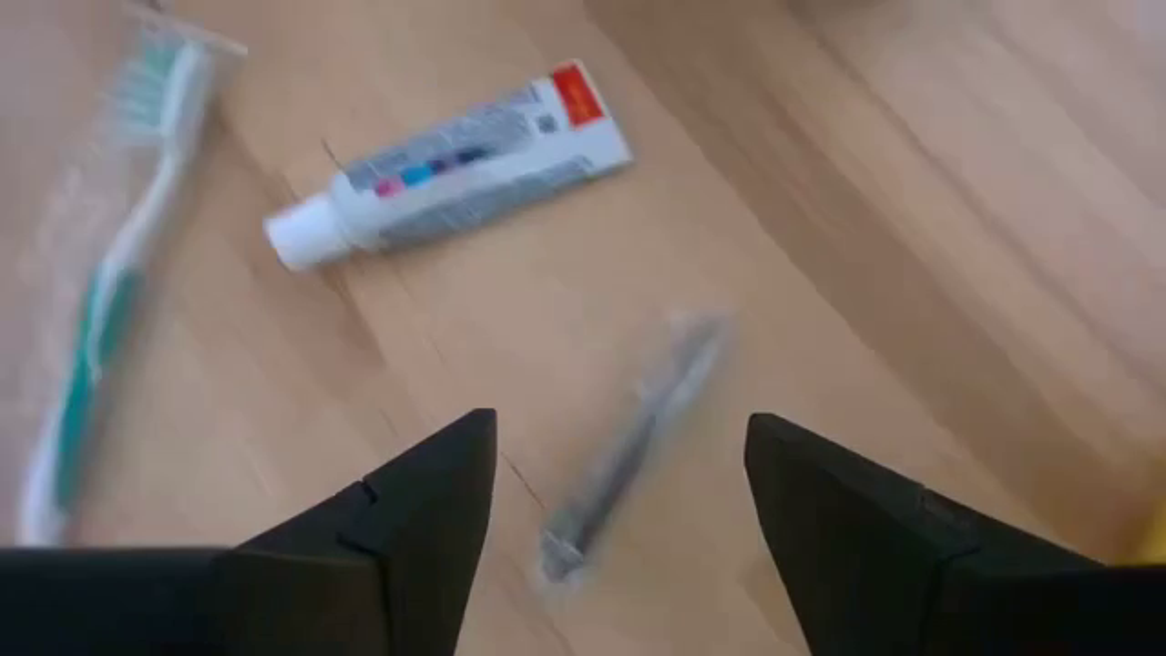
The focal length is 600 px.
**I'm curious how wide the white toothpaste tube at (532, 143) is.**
2.8 cm

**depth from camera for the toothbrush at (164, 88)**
17.7 cm

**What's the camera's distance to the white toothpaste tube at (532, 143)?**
16.9 cm

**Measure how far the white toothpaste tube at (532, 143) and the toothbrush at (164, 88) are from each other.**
11.4 cm

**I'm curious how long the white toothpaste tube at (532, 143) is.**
10.0 cm

